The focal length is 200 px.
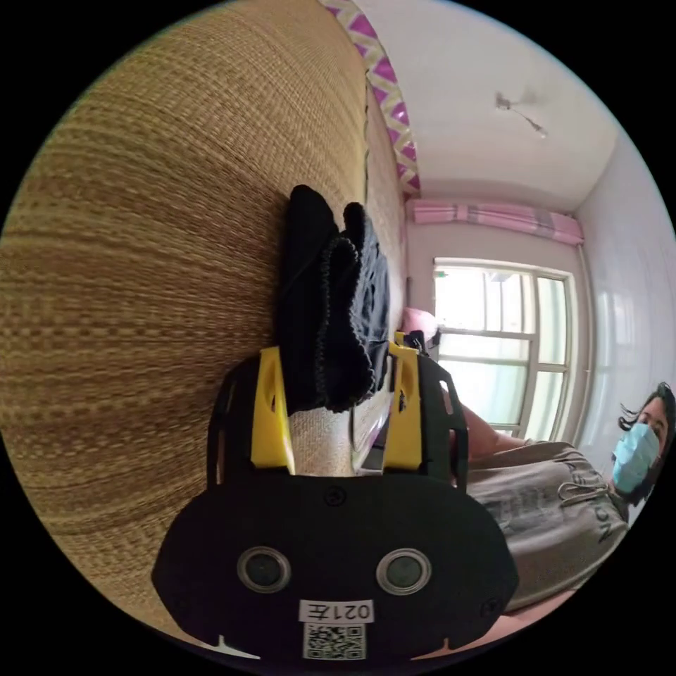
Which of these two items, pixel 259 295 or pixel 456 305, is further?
pixel 456 305

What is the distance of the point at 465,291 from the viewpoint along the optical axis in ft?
5.771

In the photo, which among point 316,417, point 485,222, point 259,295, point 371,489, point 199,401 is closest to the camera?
point 371,489

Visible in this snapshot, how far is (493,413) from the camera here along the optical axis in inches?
68.29

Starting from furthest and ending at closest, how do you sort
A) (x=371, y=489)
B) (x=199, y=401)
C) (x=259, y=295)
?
(x=259, y=295)
(x=199, y=401)
(x=371, y=489)

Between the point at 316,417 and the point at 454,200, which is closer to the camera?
the point at 316,417

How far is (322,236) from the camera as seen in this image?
0.470ft

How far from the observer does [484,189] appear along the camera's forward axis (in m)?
1.252

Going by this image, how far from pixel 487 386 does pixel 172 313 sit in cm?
241.8

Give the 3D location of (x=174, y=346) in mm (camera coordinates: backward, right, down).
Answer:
(-81, -83, 1)

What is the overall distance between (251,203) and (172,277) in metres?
0.080

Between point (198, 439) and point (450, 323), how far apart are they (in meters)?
2.147

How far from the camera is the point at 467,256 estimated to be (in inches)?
63.48

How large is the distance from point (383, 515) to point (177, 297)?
0.122 m

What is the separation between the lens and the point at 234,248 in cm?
10.8

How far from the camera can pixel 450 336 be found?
187.8 cm

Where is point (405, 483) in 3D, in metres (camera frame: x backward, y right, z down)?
(-0.049, 0.020, 0.041)

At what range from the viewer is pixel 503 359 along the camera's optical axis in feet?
5.476

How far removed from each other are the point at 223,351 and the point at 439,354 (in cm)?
213.2

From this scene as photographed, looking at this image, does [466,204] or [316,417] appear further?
[466,204]

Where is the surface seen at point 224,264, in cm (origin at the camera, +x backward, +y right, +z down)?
(-10.4, -7.0, -4.9)

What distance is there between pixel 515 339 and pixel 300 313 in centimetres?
233.9

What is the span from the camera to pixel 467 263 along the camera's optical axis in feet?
5.427
